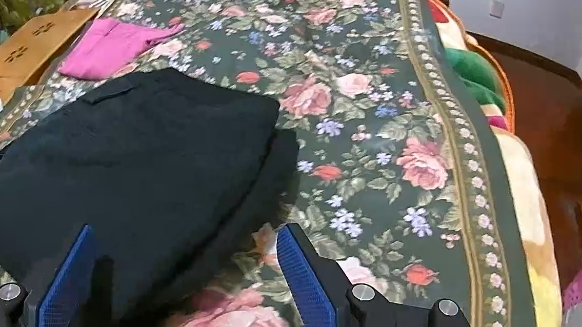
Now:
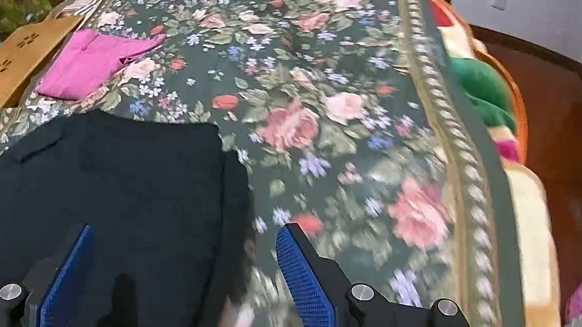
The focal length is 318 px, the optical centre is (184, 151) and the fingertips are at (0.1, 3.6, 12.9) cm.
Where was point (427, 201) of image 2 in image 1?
[428, 153]
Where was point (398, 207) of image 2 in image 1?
[403, 158]
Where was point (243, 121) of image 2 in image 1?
[264, 93]
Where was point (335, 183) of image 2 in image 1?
[349, 141]
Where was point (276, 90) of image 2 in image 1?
[293, 69]
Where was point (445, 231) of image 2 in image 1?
[446, 176]
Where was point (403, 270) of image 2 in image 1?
[413, 205]
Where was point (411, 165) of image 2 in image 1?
[413, 126]
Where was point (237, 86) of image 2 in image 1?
[257, 66]
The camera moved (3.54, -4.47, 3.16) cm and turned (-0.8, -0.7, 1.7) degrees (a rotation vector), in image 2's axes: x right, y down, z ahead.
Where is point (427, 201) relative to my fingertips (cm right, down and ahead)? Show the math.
In image 1: (428, 153)
Lens distortion: too large to triangulate
Depth ~ 18.4 cm
Right of the camera ~ 18.2 cm
Down from the camera ~ 3.7 cm
From the fingertips = (right, down, depth) - fingertips = (18.2, 3.7, 18.4) - (0.1, 3.6, 12.9) = (18.1, 0.1, 5.5) cm
Between the fingers? no
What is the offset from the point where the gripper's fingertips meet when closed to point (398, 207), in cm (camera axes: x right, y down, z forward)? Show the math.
In image 1: (403, 158)
Lens distortion: too large to triangulate
Depth ~ 19.5 cm
Right of the camera ~ 15.9 cm
Down from the camera ~ 4.2 cm
From the fingertips = (right, down, depth) - fingertips = (15.9, 4.2, 19.5) - (0.1, 3.6, 12.9) = (15.8, 0.6, 6.6) cm
Between the fingers? no
